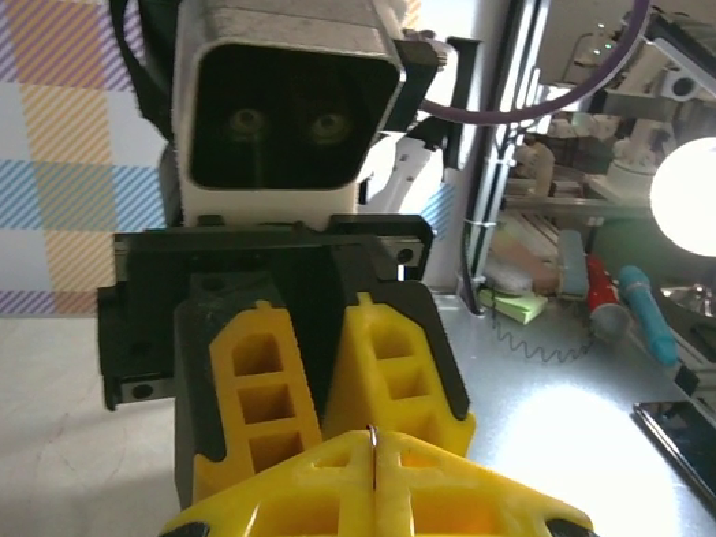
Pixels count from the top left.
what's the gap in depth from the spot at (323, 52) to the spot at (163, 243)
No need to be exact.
roughly 29 mm
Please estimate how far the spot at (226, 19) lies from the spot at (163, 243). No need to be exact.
roughly 58 mm
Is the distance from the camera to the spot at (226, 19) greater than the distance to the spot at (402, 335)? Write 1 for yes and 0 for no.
0
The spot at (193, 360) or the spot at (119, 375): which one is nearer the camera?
the spot at (193, 360)
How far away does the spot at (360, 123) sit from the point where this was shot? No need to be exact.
roughly 126 mm
